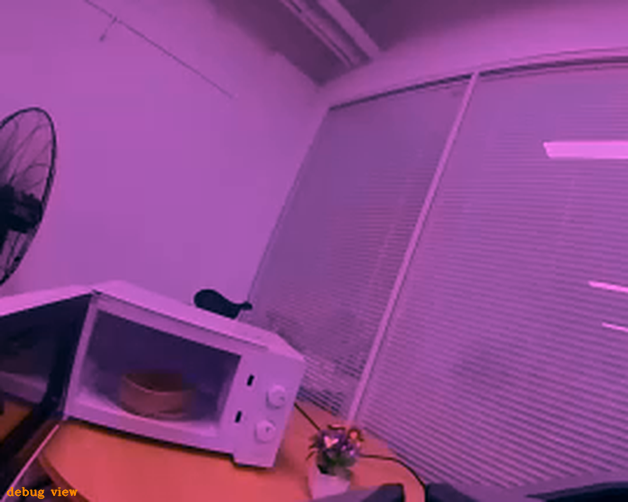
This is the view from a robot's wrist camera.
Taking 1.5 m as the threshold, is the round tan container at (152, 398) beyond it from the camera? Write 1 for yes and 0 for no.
0
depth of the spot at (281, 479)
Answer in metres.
about 0.63 m
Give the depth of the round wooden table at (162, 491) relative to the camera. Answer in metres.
about 0.48 m
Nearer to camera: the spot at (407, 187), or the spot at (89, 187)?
the spot at (407, 187)
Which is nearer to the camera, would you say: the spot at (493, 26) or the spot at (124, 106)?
the spot at (493, 26)
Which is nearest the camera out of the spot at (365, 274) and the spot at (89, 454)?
the spot at (89, 454)
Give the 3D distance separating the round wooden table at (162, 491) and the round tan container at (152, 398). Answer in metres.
about 0.20 m
